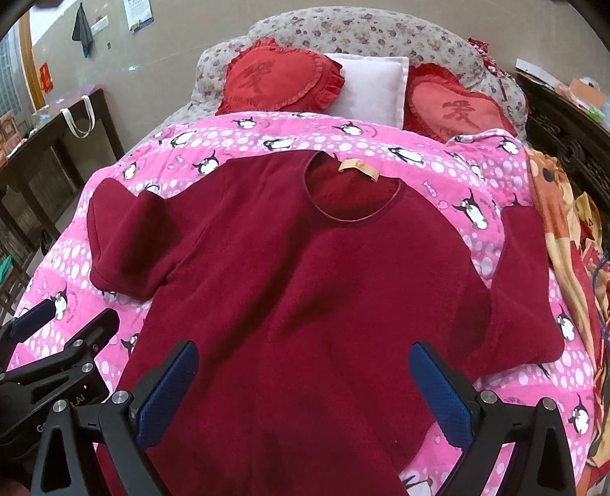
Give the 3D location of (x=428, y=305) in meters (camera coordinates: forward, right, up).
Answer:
(0.204, 0.112, -0.050)

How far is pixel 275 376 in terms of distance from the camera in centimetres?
16.6

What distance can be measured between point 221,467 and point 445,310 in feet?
0.777

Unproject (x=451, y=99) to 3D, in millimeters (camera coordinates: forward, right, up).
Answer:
(617, 476, 496)

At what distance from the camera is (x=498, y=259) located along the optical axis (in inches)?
10.06

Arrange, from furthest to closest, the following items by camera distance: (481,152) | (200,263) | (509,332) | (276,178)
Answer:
(481,152) → (276,178) → (200,263) → (509,332)

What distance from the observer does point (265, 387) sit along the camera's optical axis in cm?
16.3

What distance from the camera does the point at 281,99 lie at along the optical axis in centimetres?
61.5

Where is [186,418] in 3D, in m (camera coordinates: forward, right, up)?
(0.161, -0.101, -0.143)

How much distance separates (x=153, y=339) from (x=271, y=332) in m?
0.131

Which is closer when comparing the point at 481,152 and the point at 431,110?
the point at 481,152

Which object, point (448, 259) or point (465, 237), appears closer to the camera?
point (448, 259)

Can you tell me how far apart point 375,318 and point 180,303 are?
19.0 cm

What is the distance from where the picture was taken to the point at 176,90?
1.103 meters

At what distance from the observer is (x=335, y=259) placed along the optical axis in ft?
0.743

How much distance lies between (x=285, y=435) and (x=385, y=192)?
0.816ft

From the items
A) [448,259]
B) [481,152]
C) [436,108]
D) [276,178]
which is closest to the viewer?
[448,259]

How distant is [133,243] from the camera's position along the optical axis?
24.6 cm

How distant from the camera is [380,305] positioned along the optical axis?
205mm

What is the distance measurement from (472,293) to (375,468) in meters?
0.186

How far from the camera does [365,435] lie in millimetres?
131

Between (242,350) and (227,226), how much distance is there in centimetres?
14.0

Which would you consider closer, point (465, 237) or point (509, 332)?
point (509, 332)
